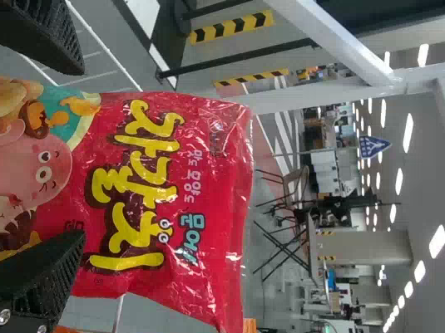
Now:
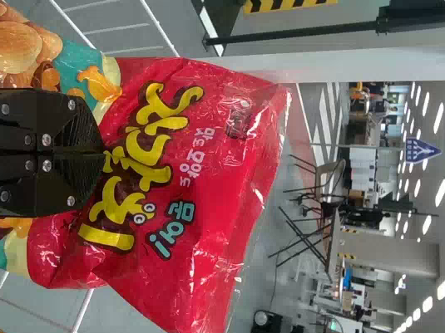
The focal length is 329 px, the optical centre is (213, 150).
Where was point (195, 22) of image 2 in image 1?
[146, 58]
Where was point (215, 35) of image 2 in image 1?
[167, 68]
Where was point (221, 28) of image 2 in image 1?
[171, 61]
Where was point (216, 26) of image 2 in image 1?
[166, 60]
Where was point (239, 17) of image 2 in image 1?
[187, 47]
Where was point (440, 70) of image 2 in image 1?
[345, 96]
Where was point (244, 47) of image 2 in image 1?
[196, 75]
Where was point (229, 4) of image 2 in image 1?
[176, 37]
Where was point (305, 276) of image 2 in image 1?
[291, 285]
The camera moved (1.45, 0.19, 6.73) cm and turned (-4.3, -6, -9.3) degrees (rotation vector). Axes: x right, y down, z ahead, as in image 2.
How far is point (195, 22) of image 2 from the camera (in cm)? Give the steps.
Same point in image 1: (146, 58)
Lens distortion: small
Without the rotation = (146, 58) rotated by (4.3, 6, 9.3) degrees = (198, 25)
Parallax in x = 198 - 195 = 3 px, too small to triangulate
Estimated depth ≈ 218.8 cm
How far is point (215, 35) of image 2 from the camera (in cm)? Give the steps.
Same point in image 1: (167, 68)
Lens distortion: small
Without the rotation = (167, 68) rotated by (4.3, 6, 9.3) degrees = (217, 38)
Parallax in y = 38 - 35 = 3 px, too small to triangulate
Estimated depth ≈ 243.0 cm
